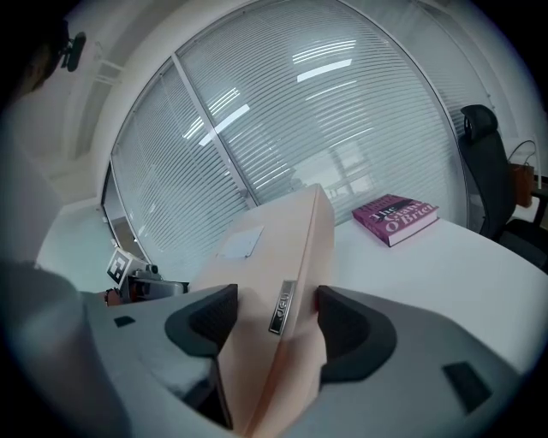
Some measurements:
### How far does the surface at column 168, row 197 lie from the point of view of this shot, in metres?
0.616

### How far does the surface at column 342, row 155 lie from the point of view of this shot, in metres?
0.420

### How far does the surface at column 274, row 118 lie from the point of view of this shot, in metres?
0.430

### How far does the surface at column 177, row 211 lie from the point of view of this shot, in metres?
0.626

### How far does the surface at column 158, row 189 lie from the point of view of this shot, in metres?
0.617

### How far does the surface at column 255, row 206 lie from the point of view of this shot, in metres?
0.508

